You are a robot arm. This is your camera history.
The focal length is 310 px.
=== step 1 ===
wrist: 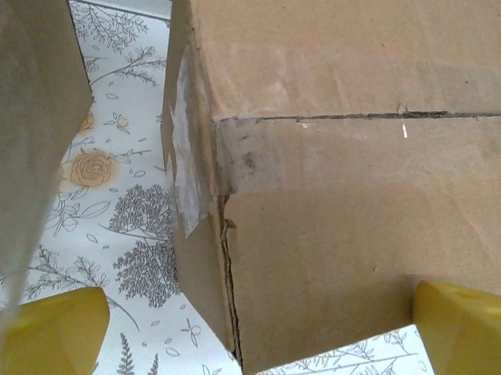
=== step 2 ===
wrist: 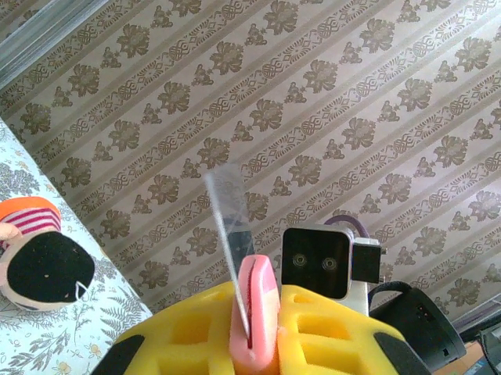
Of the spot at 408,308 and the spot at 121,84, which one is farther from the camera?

spot at 121,84

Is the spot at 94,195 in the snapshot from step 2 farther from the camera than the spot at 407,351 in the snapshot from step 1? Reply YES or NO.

YES

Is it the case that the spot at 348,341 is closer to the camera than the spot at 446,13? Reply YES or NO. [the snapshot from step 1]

YES

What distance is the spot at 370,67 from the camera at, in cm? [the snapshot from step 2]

61.6

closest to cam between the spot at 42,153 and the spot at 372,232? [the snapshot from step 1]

spot at 372,232

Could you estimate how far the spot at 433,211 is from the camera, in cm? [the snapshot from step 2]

64.8

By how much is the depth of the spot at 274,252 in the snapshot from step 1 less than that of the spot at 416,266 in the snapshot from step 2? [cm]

57.9

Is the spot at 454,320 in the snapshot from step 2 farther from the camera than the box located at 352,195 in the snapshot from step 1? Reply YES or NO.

YES

